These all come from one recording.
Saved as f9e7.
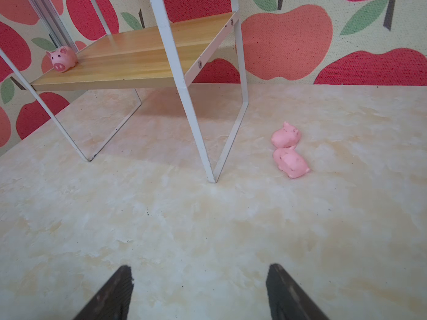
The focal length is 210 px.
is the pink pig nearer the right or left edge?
left
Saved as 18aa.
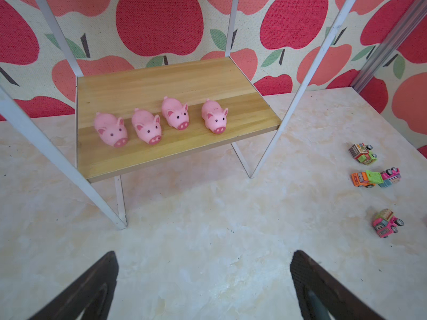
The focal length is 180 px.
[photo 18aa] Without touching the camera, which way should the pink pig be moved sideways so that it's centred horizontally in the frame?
right
